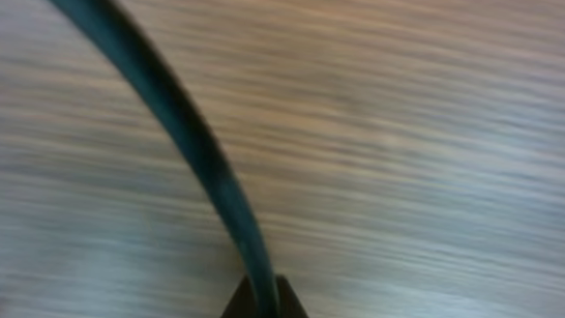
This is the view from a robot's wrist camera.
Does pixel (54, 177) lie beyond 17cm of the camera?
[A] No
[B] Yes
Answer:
[A] No
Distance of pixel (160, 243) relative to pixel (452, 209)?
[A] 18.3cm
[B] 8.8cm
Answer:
[B] 8.8cm
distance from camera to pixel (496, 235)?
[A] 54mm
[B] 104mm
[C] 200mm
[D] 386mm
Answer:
[B] 104mm
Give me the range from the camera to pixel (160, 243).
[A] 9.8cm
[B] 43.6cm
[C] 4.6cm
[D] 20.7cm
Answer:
[A] 9.8cm
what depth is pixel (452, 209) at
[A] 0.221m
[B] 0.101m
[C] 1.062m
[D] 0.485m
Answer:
[B] 0.101m
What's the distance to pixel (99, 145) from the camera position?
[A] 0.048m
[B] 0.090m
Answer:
[B] 0.090m
